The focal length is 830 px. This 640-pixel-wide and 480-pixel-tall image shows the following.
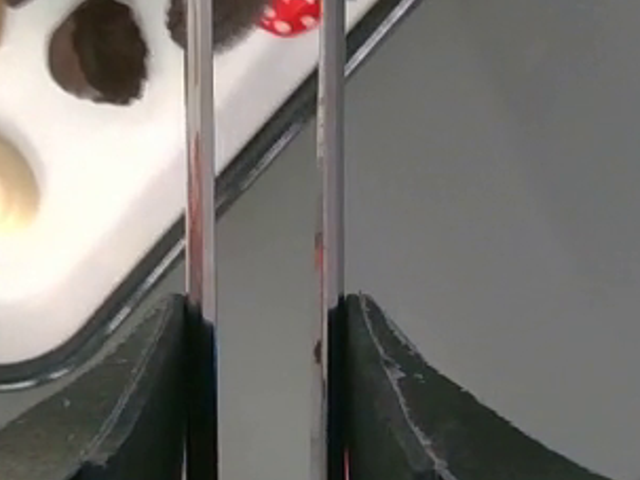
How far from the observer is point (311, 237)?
9.77 inches

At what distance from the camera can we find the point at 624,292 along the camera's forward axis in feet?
0.831

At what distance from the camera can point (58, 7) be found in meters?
0.227

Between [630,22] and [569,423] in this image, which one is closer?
[630,22]

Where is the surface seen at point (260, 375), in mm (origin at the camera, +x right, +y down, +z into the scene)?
(-19, 42, 260)

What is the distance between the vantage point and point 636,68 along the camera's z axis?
0.235 m

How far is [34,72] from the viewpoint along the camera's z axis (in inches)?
9.16

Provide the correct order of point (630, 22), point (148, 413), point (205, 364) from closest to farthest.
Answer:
point (148, 413), point (205, 364), point (630, 22)

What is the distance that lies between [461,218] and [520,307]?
3.4 centimetres

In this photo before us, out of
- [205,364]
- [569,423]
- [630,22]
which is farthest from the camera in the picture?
[569,423]

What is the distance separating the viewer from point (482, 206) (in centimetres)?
24.6

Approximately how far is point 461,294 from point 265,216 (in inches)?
2.51

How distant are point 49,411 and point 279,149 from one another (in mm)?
147

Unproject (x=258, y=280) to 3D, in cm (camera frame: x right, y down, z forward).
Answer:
(-1.9, 1.2, 25.2)

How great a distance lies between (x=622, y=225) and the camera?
0.248m

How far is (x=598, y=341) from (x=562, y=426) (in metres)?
0.030

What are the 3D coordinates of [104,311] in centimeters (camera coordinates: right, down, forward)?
(-6.4, 2.1, 24.3)

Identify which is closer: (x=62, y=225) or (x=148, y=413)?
(x=148, y=413)

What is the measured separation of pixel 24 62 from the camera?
232 mm

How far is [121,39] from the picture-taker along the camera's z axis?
0.724 ft

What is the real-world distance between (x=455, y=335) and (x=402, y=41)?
0.090m

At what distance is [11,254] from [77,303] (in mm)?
25
